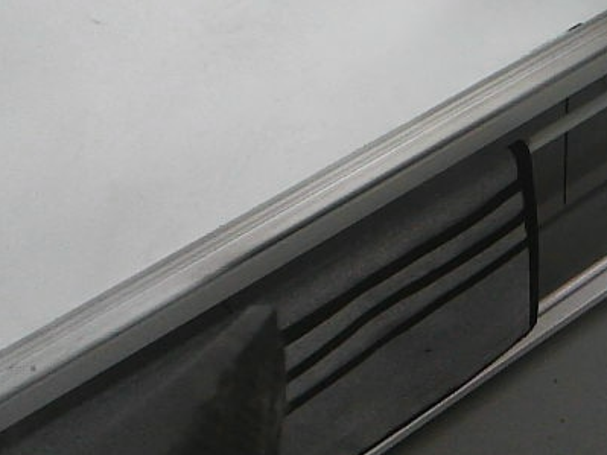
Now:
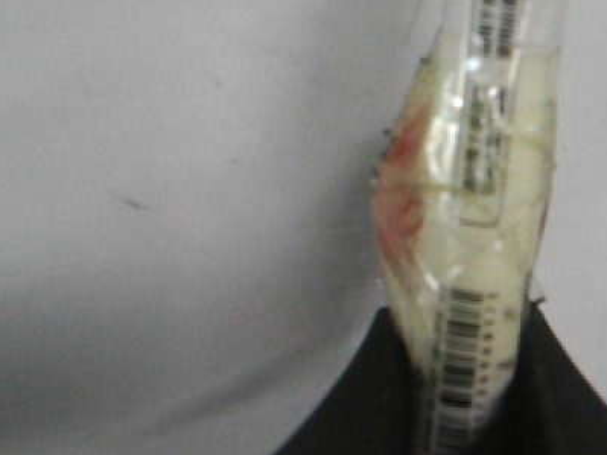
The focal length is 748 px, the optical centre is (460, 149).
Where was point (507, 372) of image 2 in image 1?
moved
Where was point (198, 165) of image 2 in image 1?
[121, 0]
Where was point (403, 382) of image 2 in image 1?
on the gripper
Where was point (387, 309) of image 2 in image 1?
on the gripper
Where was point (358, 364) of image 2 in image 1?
on the gripper
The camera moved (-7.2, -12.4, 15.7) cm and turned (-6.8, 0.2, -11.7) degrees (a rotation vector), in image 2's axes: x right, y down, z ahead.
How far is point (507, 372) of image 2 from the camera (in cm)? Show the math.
In image 1: it moved, so can't triangulate
Depth ≈ 9.6 cm
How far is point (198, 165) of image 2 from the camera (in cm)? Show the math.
In image 1: (121, 0)
Lens distortion: small
With the camera's turn undone = (121, 0) rotated by (6.8, -0.2, 11.7) degrees = (153, -164)
Disparity in y = -164 − 165 = -329 px
Pixels from centre = -164 − 149 = -313 px
Depth = (focal length × move down − pixels from centre × move ahead) / disparity = (748 × (-12.4) − (-313) × 15.7) / (-329) = (-9275.2 − (-4914.1)) / (-329) = -4361.1 / (-329) = 13.3 cm
